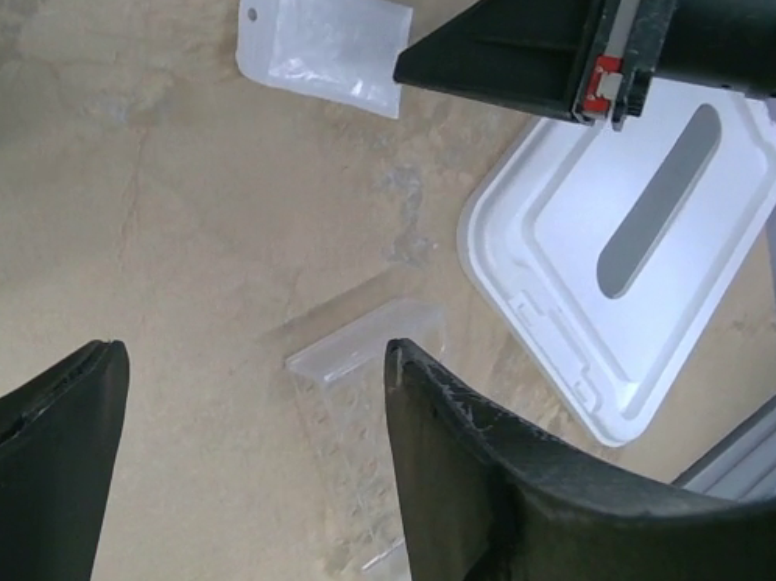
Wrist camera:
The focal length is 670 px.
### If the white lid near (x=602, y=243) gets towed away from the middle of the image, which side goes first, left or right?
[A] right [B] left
A

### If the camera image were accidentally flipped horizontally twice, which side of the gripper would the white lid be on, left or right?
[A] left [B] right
B

